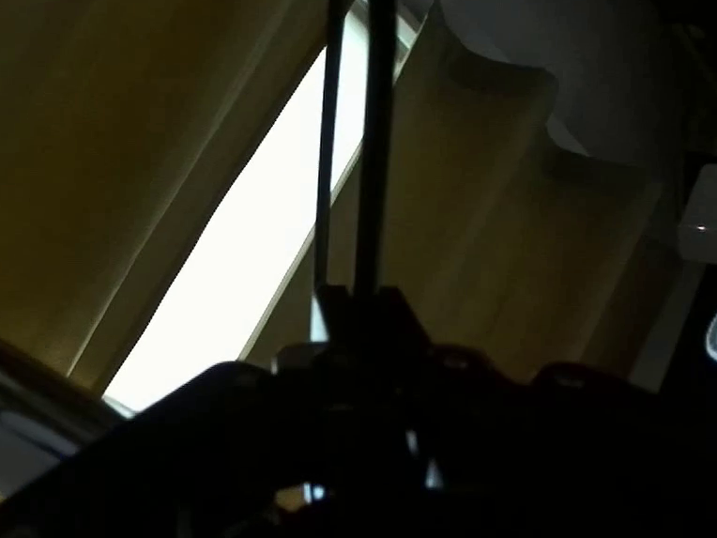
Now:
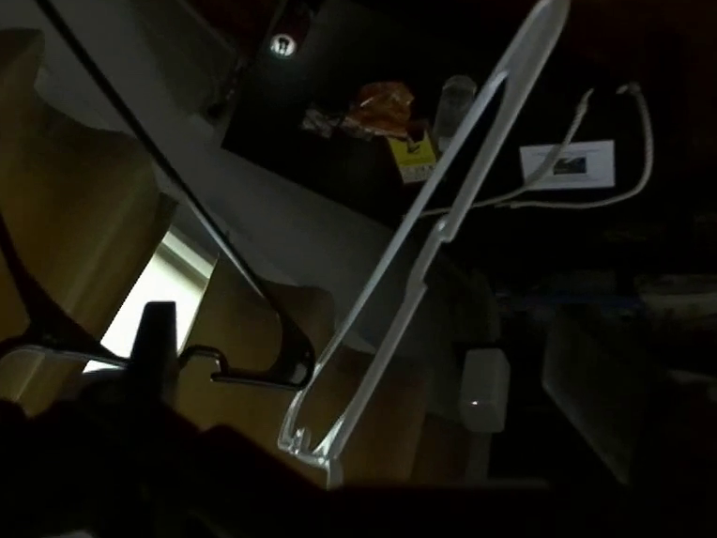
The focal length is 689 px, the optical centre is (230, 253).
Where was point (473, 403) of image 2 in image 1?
[699, 228]
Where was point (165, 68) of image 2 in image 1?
out of view
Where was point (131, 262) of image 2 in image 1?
[321, 21]
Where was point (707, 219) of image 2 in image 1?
out of view
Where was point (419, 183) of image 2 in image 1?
out of view
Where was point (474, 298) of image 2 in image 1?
out of view
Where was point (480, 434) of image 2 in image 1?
[696, 263]
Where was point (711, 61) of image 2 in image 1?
out of view
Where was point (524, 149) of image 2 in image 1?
out of view
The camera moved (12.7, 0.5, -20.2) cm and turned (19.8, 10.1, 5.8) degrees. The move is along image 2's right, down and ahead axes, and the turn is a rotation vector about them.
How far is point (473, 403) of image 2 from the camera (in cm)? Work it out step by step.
Same point in image 1: (699, 228)
Lens distortion: small
Without the rotation = (699, 228) rotated by (-19.8, -10.1, -5.8) degrees = (558, 424)
Disparity in x = 558 - 473 = 85 px
Pixels from centre = 558 - 230 = 328 px
Depth = (focal length * move right - pixels from centre * move ahead) / disparity = (689 * 12.7 - 328 * (-20.2)) / 85 = (8750.3 - (-6625.6)) / 85 = 15375.9 / 85 = 180.9 cm
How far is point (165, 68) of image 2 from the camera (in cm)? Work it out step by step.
Same point in image 1: out of view, so can't triangulate
Depth by eye ~ 184.3 cm
